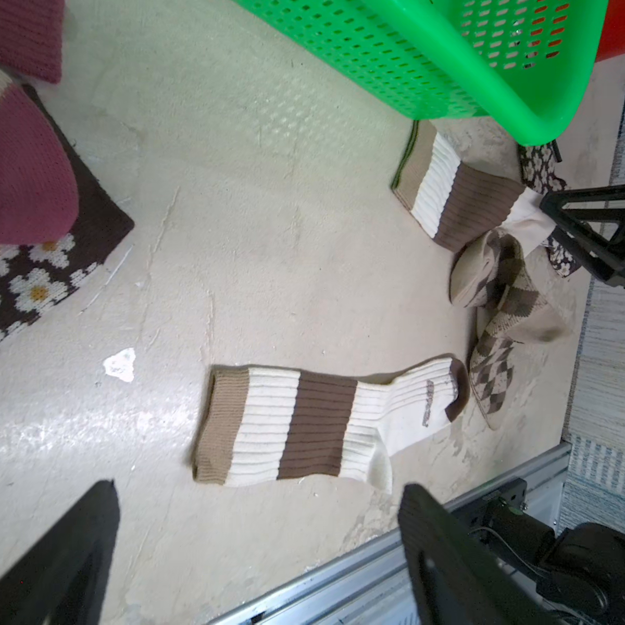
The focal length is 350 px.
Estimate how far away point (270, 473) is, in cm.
24.8
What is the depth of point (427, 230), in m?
0.31
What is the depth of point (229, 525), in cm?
23.6
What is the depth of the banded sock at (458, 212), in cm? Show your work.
True size ≈ 7.4 cm
Opposite edges: (439, 243), (485, 172)
Apparent size = √((485 - 439)² + (243 - 172)²) = 85 px
Depth = focal length · true size / apparent size = 350 · 7.4 / 85 = 30.5 cm
